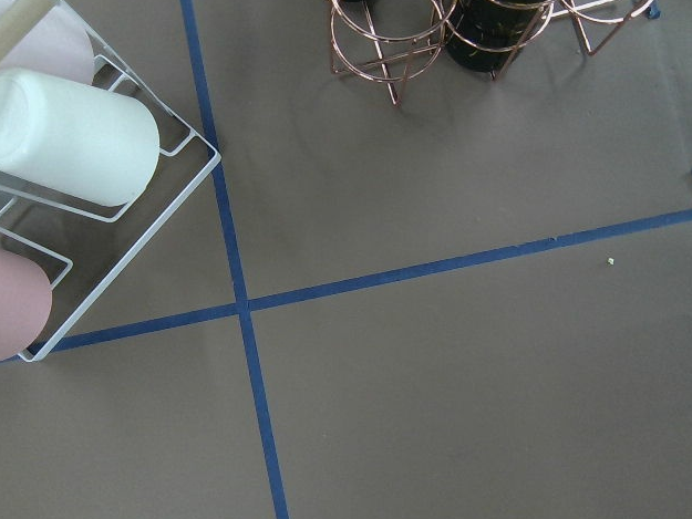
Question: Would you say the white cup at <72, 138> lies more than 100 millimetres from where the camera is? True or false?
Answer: True.

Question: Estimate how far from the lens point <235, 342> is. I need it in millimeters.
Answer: 422 millimetres.

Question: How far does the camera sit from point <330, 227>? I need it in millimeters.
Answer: 432 millimetres.

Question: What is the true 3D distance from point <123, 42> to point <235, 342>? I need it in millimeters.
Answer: 274 millimetres.

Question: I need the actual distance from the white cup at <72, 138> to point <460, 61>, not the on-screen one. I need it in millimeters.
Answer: 309 millimetres.

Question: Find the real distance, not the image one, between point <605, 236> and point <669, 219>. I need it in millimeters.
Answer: 58 millimetres.

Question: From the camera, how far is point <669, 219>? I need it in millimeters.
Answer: 435 millimetres.

